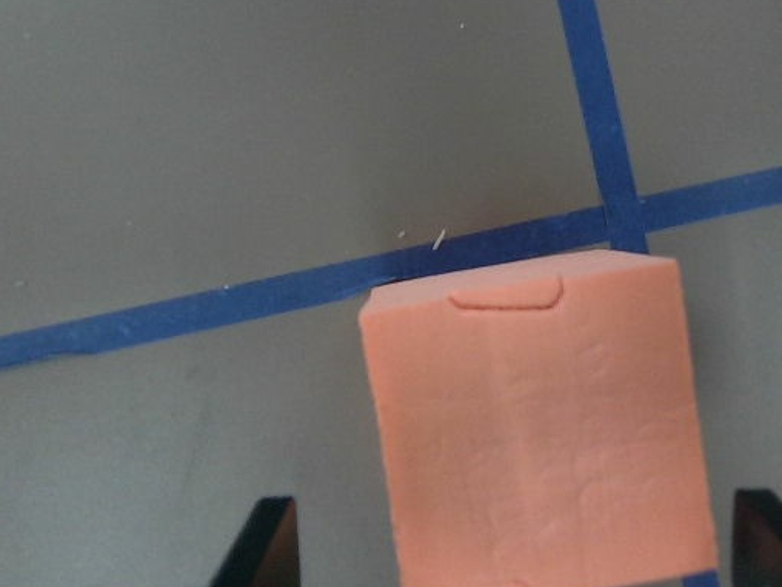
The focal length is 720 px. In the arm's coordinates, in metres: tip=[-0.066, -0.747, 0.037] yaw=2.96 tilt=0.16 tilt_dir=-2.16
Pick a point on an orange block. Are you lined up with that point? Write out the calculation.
Orange block: pixel (531, 435)
Going straight down, the gripper lands at: (510, 509)
Error right in the image ≈ 0.002 m
Error up in the image ≈ 0.023 m
Image right, in the arm's axes = (cos(yaw), sin(yaw)) = (cos(2.96), sin(2.96)) = (-0.984, 0.181)
Image up, in the arm's axes = (-sin(yaw), cos(yaw)) = (-0.181, -0.984)
Move = error right * image right + error up * image up = 0.002 * (-0.984, 0.181) + 0.023 * (-0.181, -0.984) = (-0.006, -0.022) m
Target = tip + move = (-0.066, -0.747) + (-0.006, -0.022) = (-0.072, -0.769) m
Length of the move = sqrt((-0.006)^2 + (-0.022)^2) = 0.023 m
Lined up (within 0.02 m)? 0.023 >= 0.02, so no
